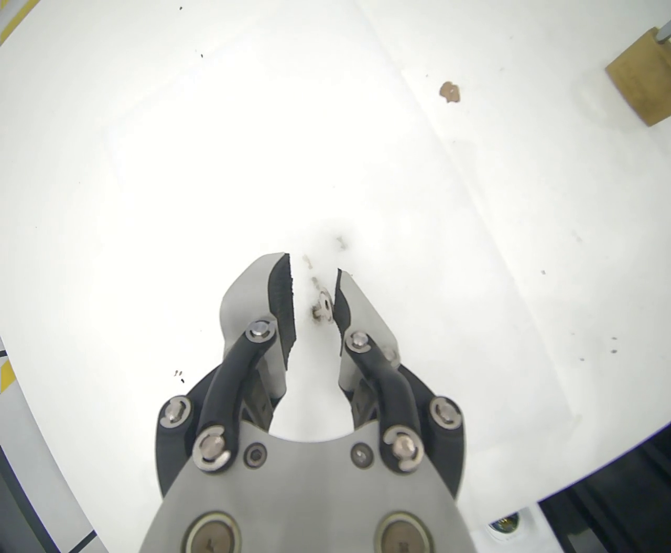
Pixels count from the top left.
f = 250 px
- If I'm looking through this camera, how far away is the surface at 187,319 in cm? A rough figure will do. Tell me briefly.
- That's 17 cm.
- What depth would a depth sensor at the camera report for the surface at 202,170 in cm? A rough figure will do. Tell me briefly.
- Around 17 cm.
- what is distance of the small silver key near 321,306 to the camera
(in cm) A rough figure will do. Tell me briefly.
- About 16 cm.
